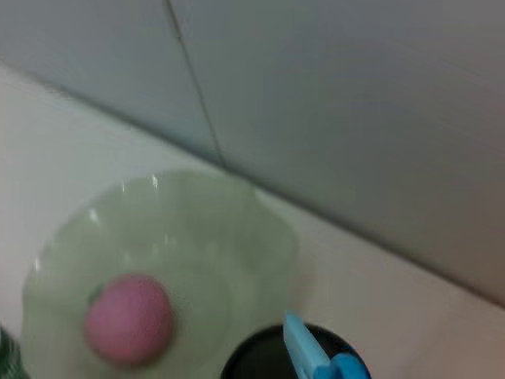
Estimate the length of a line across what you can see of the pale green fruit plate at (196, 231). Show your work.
Actual size ≈ 20.2 cm
Opposite edges: (29, 275), (291, 275)
Size in the image = 291 − 29 = 262 px
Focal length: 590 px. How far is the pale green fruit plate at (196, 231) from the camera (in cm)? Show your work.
Distance from the camera = focal length × actual size ÷ size in the image = 590 × 20.2 ÷ 262 = 45.5 cm
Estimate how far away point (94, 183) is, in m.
0.595
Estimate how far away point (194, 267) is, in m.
0.494
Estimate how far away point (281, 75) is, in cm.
41.9
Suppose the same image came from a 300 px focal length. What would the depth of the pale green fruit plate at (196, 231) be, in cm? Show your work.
Distance from the camera = focal length × actual size ÷ size in the image = 300 × 20.2 ÷ 262 = 23.1 cm
